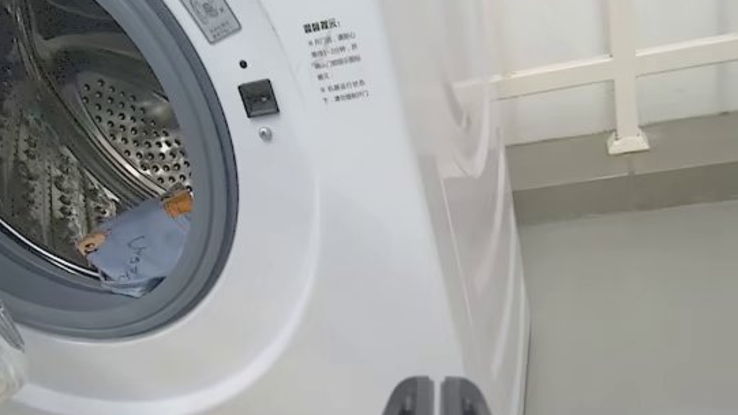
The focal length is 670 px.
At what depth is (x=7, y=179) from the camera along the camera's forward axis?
0.642 metres

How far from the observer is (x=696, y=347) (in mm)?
763

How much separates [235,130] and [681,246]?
2.613 ft

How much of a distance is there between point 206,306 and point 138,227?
0.158m

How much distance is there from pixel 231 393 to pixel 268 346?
5.5cm

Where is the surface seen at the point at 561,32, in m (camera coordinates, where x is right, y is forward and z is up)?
(0.328, 1.146, 0.296)

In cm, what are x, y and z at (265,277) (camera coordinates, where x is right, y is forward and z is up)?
(-7.4, 48.5, -5.1)

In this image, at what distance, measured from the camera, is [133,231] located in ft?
2.058

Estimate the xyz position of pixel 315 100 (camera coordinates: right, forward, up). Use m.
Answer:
(-0.030, 0.402, 0.062)

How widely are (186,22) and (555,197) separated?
83.0 centimetres

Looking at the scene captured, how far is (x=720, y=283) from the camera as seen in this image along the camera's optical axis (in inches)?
34.45

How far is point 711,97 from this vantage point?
3.903ft

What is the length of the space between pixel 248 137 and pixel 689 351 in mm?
603

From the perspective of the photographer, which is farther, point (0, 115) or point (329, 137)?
point (0, 115)

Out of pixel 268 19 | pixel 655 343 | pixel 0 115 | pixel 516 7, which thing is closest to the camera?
pixel 268 19

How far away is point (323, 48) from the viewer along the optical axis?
15.28 inches

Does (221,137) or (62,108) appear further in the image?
(62,108)

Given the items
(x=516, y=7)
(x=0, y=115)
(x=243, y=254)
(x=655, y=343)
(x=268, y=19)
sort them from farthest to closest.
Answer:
1. (x=516, y=7)
2. (x=655, y=343)
3. (x=0, y=115)
4. (x=243, y=254)
5. (x=268, y=19)

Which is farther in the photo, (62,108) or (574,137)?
(574,137)

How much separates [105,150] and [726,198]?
3.136ft

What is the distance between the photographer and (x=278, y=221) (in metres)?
0.462

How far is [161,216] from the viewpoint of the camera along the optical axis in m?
0.635

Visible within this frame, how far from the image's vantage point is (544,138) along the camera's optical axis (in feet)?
4.058
